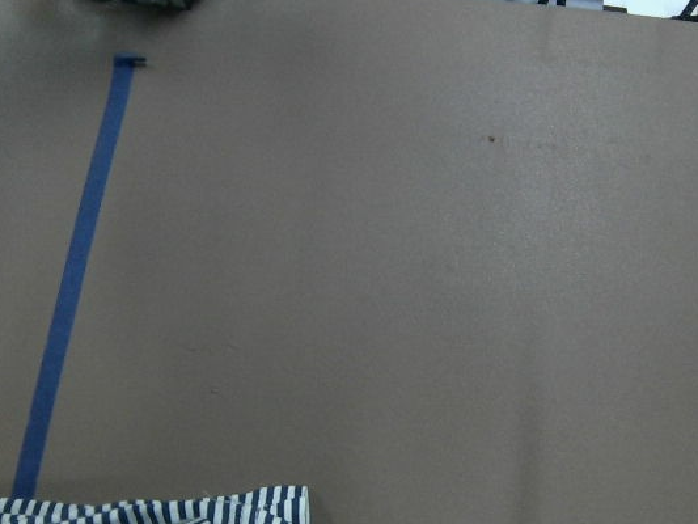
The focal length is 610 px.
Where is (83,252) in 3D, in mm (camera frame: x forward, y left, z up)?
(288, 124, 4)

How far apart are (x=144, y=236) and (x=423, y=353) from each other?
0.141 meters

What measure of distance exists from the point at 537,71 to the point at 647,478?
200mm

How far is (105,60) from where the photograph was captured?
12.33 inches

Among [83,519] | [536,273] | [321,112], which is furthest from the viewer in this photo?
[321,112]

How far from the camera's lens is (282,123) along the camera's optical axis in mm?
302

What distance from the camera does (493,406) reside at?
26.5 centimetres

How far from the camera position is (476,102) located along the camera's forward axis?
303 millimetres

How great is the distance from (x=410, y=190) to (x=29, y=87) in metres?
0.197

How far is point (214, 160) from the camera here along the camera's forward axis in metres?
0.298

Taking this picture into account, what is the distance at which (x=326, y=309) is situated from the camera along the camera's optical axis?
0.912 feet

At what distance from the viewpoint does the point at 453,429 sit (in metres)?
0.263

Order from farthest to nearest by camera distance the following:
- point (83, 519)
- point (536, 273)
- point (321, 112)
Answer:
1. point (321, 112)
2. point (536, 273)
3. point (83, 519)

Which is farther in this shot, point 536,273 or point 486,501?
point 536,273

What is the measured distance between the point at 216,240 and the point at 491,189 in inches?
5.25

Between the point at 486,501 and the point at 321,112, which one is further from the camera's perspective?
the point at 321,112

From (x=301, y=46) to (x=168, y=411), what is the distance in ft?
0.623

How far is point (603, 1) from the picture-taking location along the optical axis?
39.6 centimetres

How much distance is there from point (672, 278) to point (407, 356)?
5.10 inches

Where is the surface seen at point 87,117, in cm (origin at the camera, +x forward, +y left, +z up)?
(30.5, 12.9, 7.1)

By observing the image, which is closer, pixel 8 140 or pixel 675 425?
pixel 675 425

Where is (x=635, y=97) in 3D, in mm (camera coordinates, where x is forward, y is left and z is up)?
(301, -144, 82)

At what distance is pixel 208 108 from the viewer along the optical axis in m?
0.305
